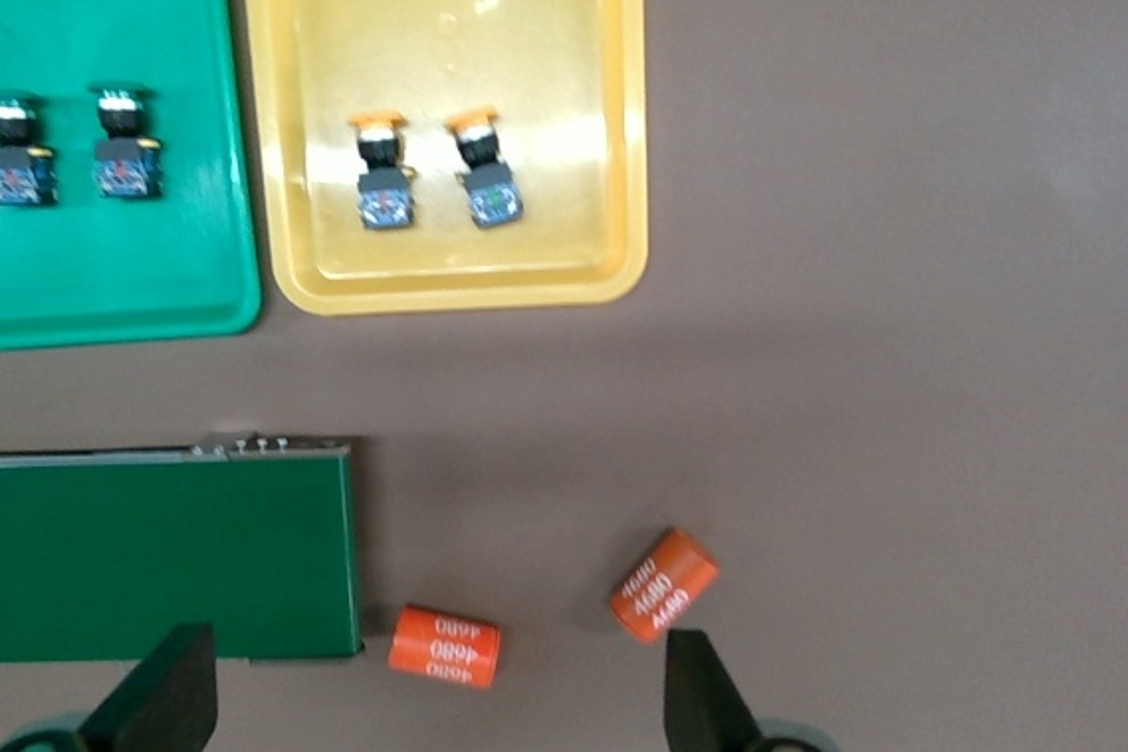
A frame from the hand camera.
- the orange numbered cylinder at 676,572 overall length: 8.5 centimeters
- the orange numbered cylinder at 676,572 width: 4.8 centimeters
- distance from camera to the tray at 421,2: 53.5 centimeters
